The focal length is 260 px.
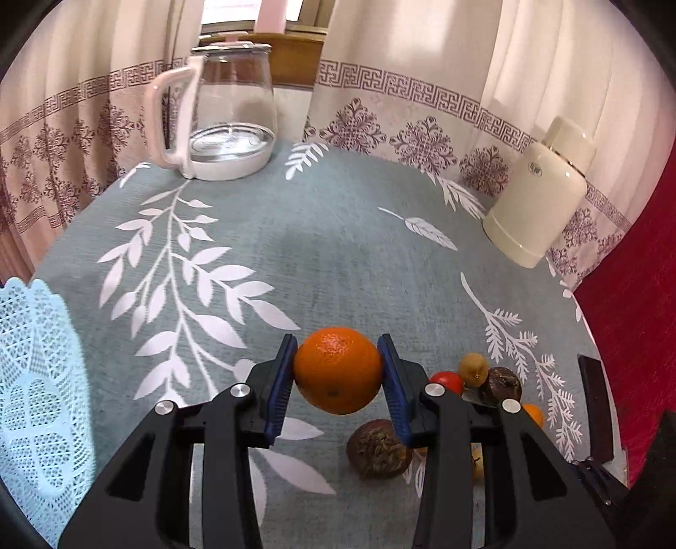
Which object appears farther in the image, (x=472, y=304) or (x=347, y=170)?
(x=347, y=170)

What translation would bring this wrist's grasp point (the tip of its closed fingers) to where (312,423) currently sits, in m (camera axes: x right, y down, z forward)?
(-0.014, 0.058, 0.016)

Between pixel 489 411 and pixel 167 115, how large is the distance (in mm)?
650

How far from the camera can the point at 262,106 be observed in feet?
0.984

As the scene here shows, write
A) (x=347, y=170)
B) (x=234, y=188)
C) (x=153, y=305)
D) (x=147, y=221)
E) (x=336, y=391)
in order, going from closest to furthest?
(x=336, y=391), (x=153, y=305), (x=147, y=221), (x=234, y=188), (x=347, y=170)

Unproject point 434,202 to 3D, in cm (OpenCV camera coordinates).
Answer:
(15.9, -12.0, 38.3)

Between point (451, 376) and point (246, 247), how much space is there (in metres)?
0.205

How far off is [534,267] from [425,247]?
234mm

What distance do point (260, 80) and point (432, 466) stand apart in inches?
15.24

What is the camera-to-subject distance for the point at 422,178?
0.426 meters

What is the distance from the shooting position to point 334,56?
1.042ft

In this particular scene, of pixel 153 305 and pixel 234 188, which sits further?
pixel 234 188

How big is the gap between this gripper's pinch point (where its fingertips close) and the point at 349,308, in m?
0.084

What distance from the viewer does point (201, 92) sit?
0.777 ft

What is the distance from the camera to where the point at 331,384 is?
0.094 metres

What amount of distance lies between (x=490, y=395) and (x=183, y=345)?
23.8cm

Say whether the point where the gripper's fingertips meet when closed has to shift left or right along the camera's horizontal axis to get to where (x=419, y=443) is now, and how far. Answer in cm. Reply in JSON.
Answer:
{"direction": "right", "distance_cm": 2.5}

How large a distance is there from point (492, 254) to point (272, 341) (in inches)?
12.55

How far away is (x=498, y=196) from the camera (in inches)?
20.19

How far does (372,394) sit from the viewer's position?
0.099 meters

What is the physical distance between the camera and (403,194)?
1.211ft

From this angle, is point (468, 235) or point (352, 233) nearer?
point (352, 233)

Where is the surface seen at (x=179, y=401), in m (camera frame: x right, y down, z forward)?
(-0.101, 0.081, 0.132)

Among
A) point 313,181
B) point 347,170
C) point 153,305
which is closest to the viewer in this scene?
point 153,305

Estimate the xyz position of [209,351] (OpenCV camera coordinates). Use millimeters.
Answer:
(-88, 53, 162)

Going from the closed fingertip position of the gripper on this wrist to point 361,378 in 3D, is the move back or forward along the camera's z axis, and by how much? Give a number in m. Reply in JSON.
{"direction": "back", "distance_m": 0.036}

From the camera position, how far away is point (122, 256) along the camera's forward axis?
187 mm
